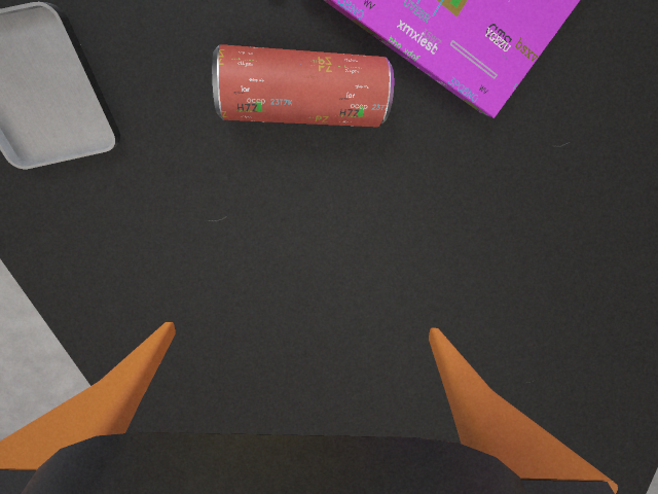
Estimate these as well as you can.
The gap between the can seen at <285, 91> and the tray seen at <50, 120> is 0.089 m.
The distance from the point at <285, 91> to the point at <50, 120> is 0.198 m.
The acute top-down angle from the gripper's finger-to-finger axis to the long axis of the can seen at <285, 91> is 3°.
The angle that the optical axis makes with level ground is 60°.
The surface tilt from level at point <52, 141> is 0°.
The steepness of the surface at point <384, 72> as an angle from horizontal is 40°.
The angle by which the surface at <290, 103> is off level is 18°.
